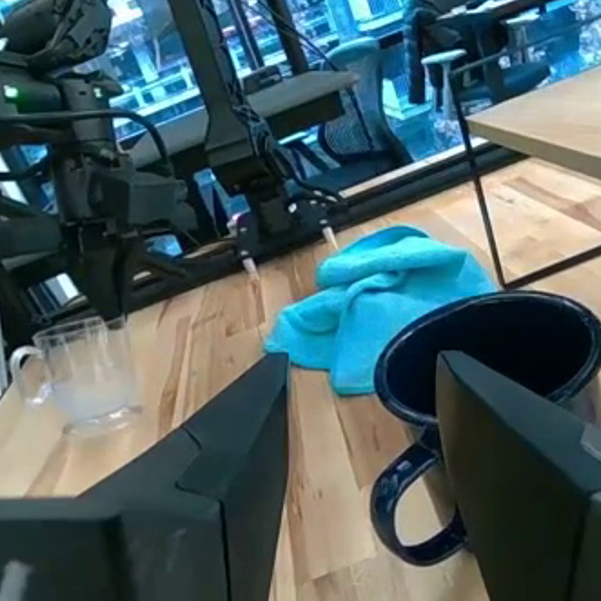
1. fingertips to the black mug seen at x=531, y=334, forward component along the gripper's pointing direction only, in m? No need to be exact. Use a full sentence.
The along-axis distance from the fingertips to the black mug seen at x=531, y=334 works out to 0.17 metres.
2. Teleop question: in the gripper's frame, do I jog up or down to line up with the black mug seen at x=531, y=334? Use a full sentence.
For pointing at the black mug seen at x=531, y=334, the required vertical shift in the end effector's frame is down.
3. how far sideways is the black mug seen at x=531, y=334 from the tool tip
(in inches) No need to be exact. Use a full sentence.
Seen from the wrist camera, the black mug seen at x=531, y=334 is offset from the fingertips by 4 inches right.
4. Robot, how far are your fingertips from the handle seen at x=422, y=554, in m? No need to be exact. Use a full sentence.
Distance from the claw tips to the handle seen at x=422, y=554 is estimated at 0.18 metres.
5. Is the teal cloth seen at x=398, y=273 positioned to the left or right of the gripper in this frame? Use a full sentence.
With the gripper as reference, the teal cloth seen at x=398, y=273 sits to the right.
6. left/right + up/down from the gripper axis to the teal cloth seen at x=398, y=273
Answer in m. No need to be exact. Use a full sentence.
In the gripper's own frame, pointing the fingers straight at the teal cloth seen at x=398, y=273 calls for a shift of 0.06 metres right and 0.13 metres down.
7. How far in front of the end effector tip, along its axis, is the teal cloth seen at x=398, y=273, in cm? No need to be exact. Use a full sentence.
The fingertips would draw level with the teal cloth seen at x=398, y=273 after a forward move of 40 centimetres.
